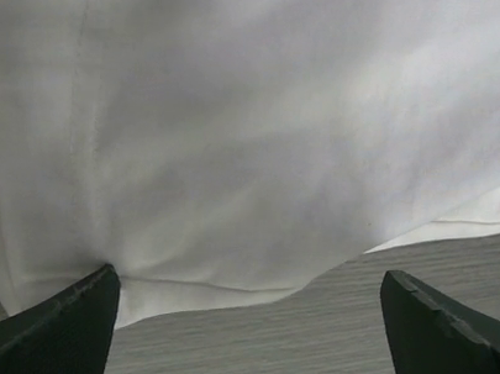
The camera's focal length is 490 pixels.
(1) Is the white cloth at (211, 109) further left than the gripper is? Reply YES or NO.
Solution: YES
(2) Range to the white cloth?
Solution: About 13.8 cm
